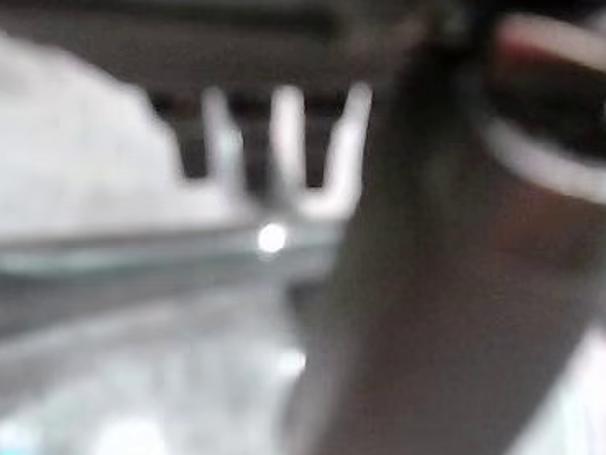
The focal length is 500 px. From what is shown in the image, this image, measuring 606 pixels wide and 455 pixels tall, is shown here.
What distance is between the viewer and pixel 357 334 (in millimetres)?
78

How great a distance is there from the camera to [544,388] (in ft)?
0.23

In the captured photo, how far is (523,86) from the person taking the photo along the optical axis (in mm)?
65

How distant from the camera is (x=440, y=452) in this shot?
0.259 ft

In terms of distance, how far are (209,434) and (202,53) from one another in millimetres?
623

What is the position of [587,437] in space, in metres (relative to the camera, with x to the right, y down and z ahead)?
(0.610, 0.453, 1.069)

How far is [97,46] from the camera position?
72mm

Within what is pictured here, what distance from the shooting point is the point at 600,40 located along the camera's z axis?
6.2cm

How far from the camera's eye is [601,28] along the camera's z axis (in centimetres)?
6.4

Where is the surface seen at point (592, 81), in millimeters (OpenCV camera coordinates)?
(36, -18, 64)

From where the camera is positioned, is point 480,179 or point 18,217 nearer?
point 480,179

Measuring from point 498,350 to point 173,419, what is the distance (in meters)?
0.60

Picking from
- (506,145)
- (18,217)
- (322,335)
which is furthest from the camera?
(18,217)

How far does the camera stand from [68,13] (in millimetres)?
66

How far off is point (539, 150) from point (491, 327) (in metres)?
0.02

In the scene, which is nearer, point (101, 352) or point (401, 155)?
point (401, 155)

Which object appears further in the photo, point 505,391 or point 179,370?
point 179,370

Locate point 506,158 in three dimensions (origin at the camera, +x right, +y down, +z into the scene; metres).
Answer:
(0.022, -0.007, 0.054)

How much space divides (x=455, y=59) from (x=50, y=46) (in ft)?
0.19

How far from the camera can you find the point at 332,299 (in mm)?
84

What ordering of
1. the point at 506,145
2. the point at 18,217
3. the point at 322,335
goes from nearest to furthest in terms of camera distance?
the point at 506,145 < the point at 322,335 < the point at 18,217

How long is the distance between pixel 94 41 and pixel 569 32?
6.3 centimetres

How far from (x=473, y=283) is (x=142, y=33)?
0.181ft
